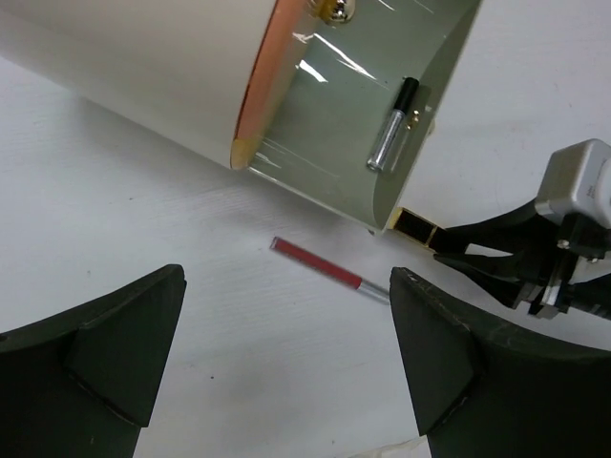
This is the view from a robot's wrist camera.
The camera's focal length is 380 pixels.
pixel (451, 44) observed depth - 12.4 inches
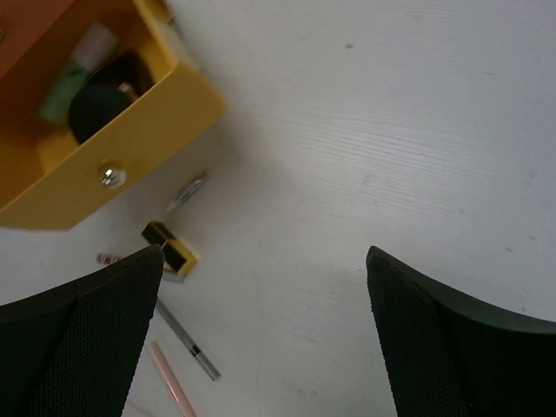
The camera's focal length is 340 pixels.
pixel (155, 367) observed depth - 16.4 inches
